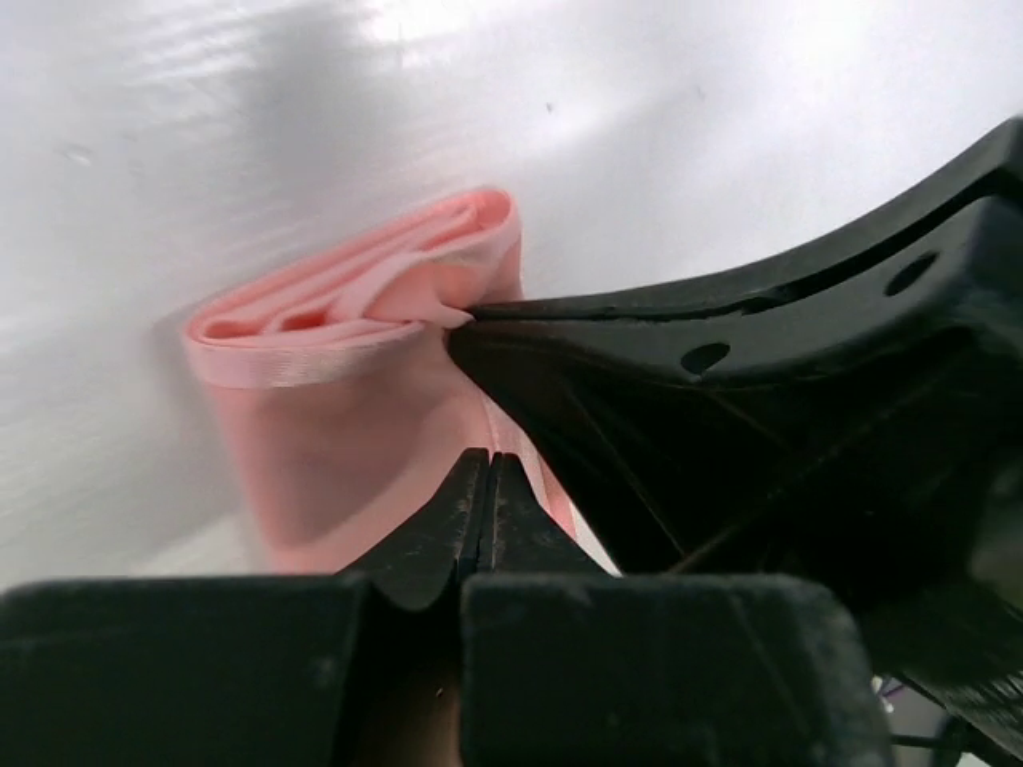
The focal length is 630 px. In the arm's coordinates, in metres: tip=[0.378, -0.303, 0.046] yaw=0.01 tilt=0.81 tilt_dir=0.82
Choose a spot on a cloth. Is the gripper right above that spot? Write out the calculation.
Cloth: at (419, 435)
Where the gripper would land: (459, 441)
Offset right in the picture ~ -0.009 m
Offset up in the picture ~ 0.002 m
Picture right, in the arm's axes = (cos(yaw), sin(yaw)) = (cos(0.01), sin(0.01)) = (1.000, 0.010)
Picture up, in the arm's axes = (-sin(yaw), cos(yaw)) = (-0.010, 1.000)
Move = offset right * picture right + offset up * picture up = -0.009 * (1.000, 0.010) + 0.002 * (-0.010, 1.000) = (-0.009, 0.002) m
Target = tip + move = (0.378, -0.303) + (-0.009, 0.002) = (0.369, -0.301) m
Distance to move = sqrt((-0.009)**2 + 0.002**2) = 0.009 m
Lined up (within 0.02 m)? 0.009 < 0.02, so yes
